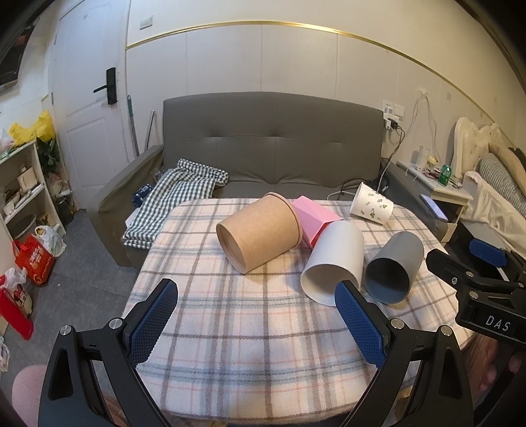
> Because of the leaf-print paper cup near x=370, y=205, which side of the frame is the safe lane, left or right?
left
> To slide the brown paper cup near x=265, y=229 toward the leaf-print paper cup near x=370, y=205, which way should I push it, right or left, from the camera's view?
right
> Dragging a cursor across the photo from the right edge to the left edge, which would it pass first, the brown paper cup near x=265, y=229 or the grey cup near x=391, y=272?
the grey cup
